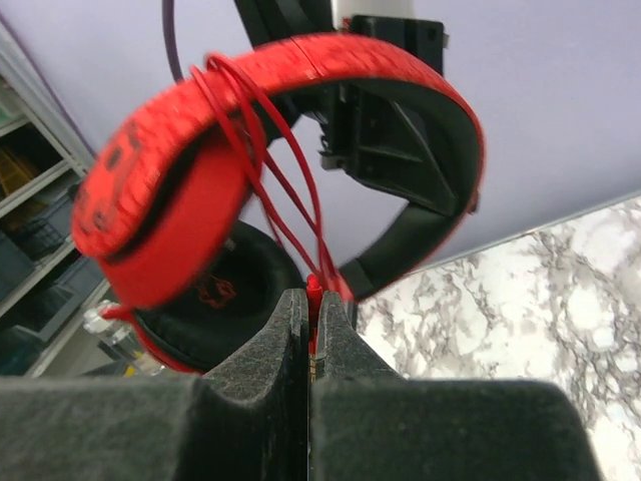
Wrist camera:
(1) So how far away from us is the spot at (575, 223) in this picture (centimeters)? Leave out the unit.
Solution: 69.9
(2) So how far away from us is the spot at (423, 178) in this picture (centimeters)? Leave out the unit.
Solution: 25.1
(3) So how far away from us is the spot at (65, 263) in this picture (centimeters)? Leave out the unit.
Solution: 237.7
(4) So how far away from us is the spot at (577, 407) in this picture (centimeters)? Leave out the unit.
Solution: 47.4
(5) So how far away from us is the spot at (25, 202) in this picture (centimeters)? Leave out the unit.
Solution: 229.2
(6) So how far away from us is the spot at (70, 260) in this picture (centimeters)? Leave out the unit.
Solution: 240.8
